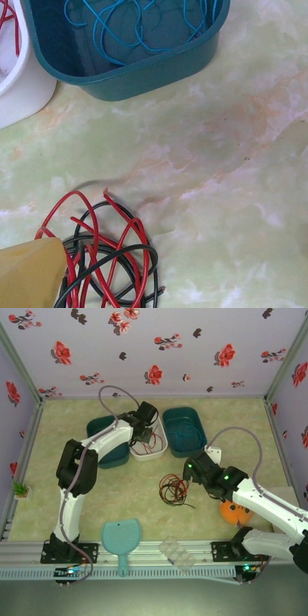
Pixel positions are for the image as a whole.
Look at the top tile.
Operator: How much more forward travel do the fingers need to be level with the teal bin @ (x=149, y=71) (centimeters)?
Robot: 15.0 centimeters
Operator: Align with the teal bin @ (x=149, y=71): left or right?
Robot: Left
